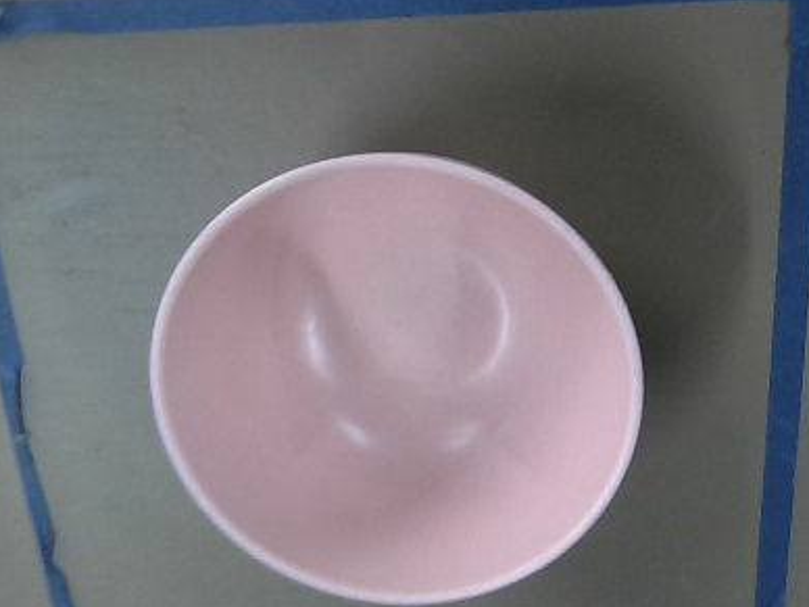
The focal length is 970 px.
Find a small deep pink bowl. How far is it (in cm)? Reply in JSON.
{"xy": [399, 361], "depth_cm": 29.1}
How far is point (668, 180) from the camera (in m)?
0.268
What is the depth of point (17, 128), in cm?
27.1
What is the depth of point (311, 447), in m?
0.280
